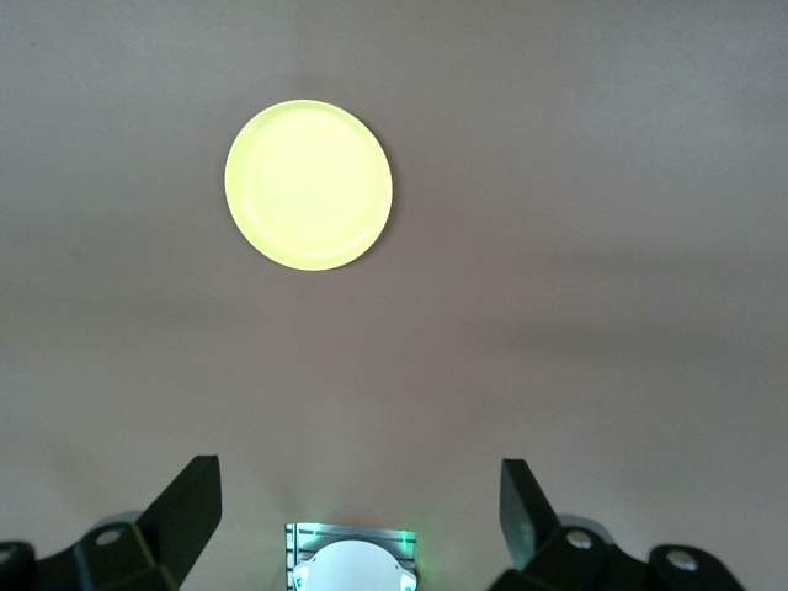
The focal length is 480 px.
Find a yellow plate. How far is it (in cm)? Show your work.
Location: (308, 175)
Opposite edges: (247, 124), (369, 245)
Span in the image = √((369 − 247)² + (245 − 124)²) = 172 px
Actual span ≈ 18.7 cm
Distance = focal length × actual span / span in the image = 480 × 18.7 / 172 = 52.2 cm
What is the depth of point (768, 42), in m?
0.48
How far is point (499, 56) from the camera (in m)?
0.49
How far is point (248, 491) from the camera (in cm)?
69.3
